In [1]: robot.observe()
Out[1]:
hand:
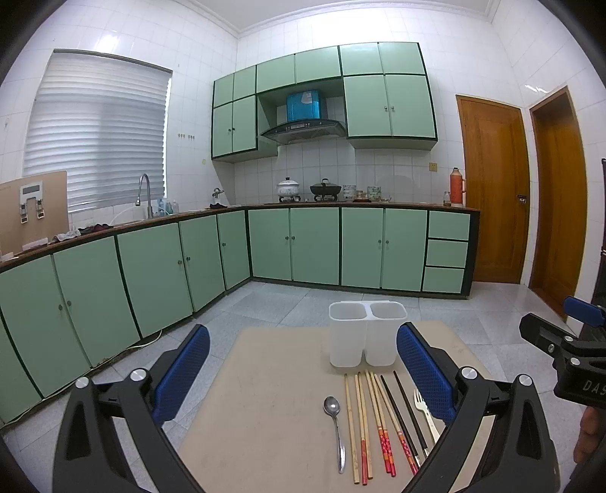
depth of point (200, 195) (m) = 2.28
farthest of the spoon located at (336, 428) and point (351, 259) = point (351, 259)
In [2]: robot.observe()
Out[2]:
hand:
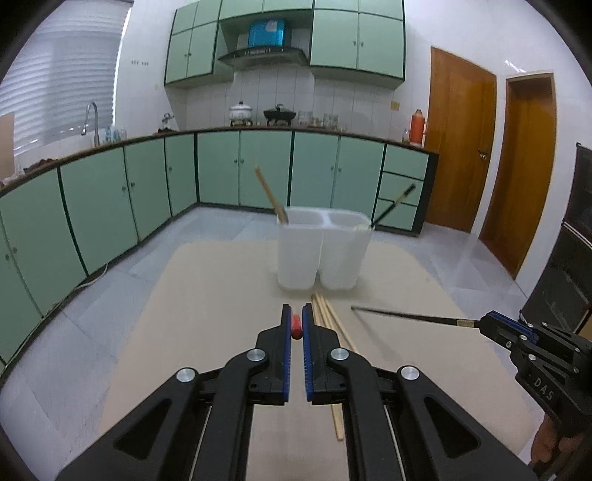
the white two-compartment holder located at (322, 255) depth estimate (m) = 0.36
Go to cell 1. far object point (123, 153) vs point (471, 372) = point (123, 153)
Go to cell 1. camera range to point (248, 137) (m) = 2.11
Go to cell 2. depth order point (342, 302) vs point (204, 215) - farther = point (204, 215)
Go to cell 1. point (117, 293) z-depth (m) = 1.03
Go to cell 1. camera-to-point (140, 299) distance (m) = 1.18
